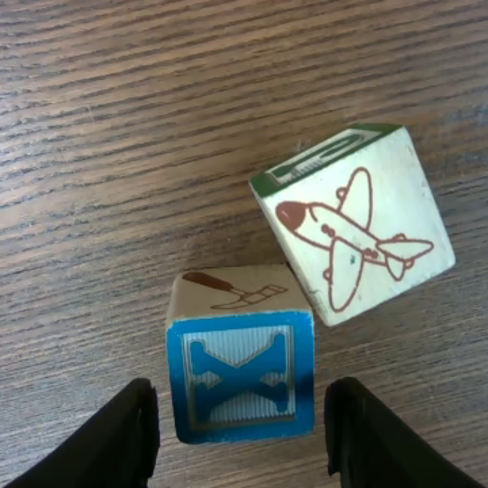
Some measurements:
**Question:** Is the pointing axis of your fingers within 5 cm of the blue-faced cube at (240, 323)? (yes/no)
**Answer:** Yes.

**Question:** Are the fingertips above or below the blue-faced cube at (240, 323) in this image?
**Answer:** Below.

